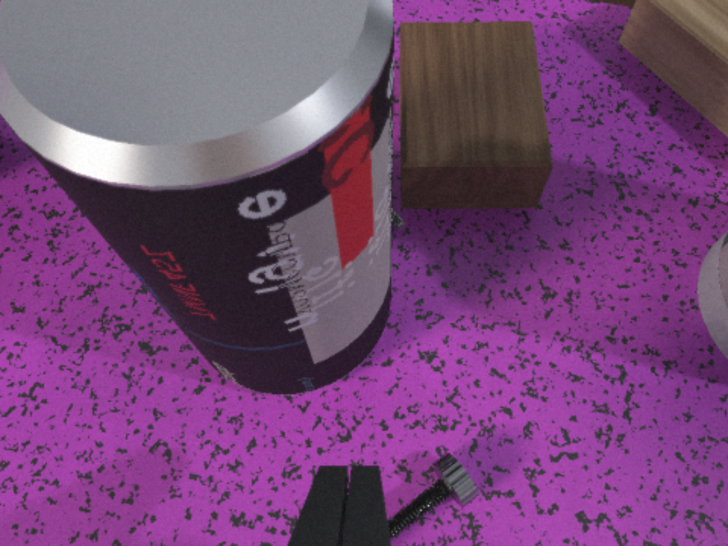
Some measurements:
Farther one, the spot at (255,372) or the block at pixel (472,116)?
The block at pixel (472,116).
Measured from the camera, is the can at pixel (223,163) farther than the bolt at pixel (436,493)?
No.
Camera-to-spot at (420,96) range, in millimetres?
~211 mm.
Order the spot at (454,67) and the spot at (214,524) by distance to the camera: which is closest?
The spot at (214,524).
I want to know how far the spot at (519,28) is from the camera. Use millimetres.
~223 mm.
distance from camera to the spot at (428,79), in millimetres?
~214 mm.
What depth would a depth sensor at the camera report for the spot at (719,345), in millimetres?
~197 mm.
